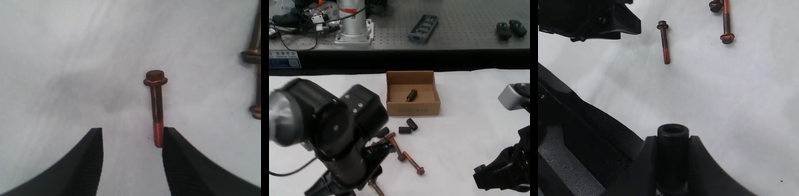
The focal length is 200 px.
Q1. Work out how far the bolt at (155, 107) is from the camera's viewpoint.
(A) 0.170 m (B) 0.249 m (C) 0.365 m
A1. A

Q2. If I'm looking through this camera, how far away is the white bench cover at (61, 61)?
(A) 0.254 m (B) 0.160 m
A2. B

Q3. If you stretched a string from the bolt at (155, 107) straight to the white bench cover at (61, 61), how long would it be?
(A) 0.085 m (B) 0.123 m (C) 0.177 m (D) 0.256 m
A3. A

Q4. Can you tell how far the point at (83, 49) is from the camera?
(A) 0.160 m (B) 0.268 m
A4. A

Q5. depth of the point at (81, 88)
(A) 0.090 m (B) 0.167 m
A5. B

Q6. Estimate depth: the point at (252, 120).
(A) 0.201 m (B) 0.710 m (C) 0.378 m
A6. A

Q7. Let me know the depth of the point at (250, 101).
(A) 0.195 m (B) 0.291 m
A7. A

